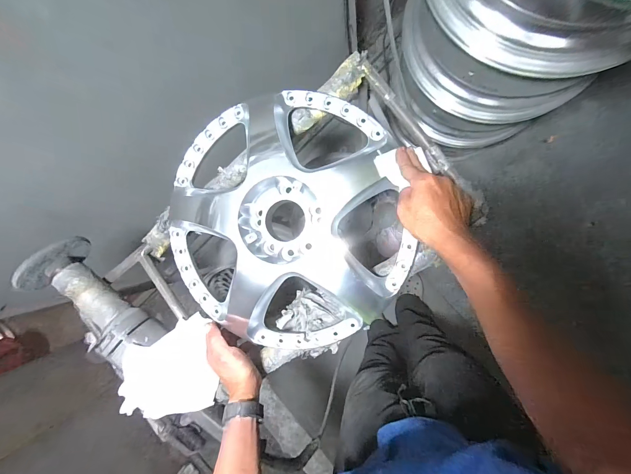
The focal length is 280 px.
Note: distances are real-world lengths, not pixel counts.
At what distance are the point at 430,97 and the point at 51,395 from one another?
5.480ft

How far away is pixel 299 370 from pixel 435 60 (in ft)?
4.103

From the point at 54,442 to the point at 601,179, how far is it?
2260 millimetres

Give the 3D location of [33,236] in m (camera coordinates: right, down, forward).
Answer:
(-0.744, -0.002, 0.753)

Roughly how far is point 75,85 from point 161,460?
1.389 m

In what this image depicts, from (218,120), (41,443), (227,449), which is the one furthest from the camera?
(41,443)

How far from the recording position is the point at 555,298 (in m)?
1.230

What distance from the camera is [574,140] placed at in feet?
3.732

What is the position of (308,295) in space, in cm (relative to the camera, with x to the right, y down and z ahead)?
(-1.3, 10.9, 53.1)

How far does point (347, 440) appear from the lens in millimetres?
557

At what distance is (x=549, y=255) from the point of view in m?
1.217

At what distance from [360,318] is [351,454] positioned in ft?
0.874

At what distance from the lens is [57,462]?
1.032 m

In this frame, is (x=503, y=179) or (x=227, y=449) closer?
(x=227, y=449)

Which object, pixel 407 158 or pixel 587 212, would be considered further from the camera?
pixel 587 212

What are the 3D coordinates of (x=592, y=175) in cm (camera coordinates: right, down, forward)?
(106.7, -23.8, 109.8)

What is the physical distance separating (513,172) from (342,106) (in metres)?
0.970

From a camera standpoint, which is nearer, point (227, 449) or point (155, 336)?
point (227, 449)

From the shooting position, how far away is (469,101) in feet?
2.321

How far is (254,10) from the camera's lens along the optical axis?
69.5cm

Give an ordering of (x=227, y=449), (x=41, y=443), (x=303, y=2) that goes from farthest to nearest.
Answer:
(x=41, y=443) → (x=303, y=2) → (x=227, y=449)

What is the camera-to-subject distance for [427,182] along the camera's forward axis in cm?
36.4

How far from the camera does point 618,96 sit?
0.960m
